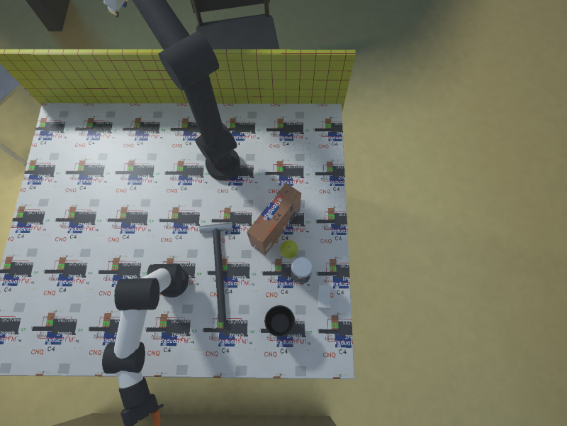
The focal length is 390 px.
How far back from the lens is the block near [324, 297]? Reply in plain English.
1.24 metres, roughly.

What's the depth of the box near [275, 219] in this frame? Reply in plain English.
About 1.20 metres from the camera.

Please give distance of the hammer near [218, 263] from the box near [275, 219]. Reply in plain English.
Estimated: 0.26 metres.

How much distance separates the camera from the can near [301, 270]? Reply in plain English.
Roughly 1.18 metres from the viewpoint.

